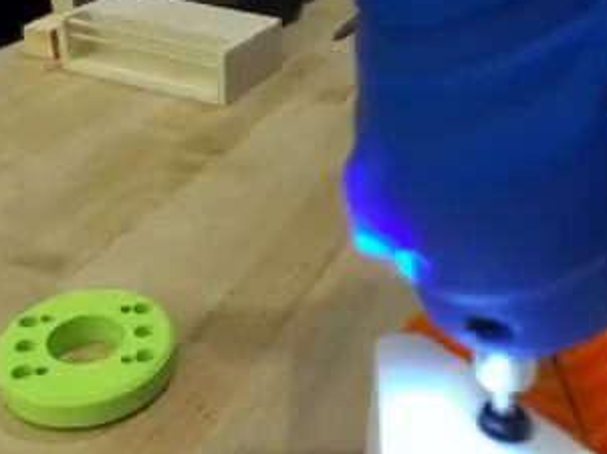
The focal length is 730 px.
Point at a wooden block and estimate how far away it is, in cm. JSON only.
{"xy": [182, 49], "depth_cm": 67.4}
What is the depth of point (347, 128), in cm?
64.8
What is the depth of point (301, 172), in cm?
57.5
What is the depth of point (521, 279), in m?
0.12
